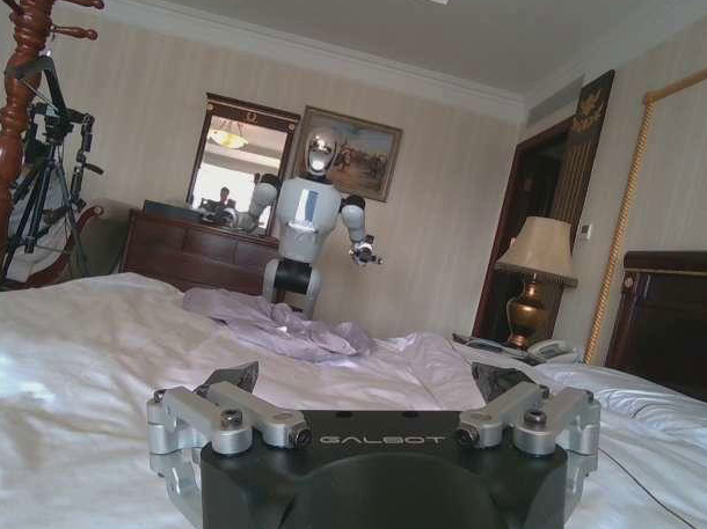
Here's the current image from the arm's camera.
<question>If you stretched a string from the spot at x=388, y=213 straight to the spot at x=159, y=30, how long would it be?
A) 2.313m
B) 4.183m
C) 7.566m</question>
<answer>A</answer>
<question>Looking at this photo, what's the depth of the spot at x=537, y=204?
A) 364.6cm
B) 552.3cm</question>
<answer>A</answer>
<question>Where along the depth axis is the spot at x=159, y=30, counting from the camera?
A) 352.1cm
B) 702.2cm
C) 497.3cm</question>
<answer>A</answer>
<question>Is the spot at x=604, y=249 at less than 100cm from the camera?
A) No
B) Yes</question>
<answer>A</answer>
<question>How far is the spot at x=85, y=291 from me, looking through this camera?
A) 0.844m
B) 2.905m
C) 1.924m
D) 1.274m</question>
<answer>D</answer>
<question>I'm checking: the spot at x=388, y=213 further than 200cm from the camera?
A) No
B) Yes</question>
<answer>B</answer>
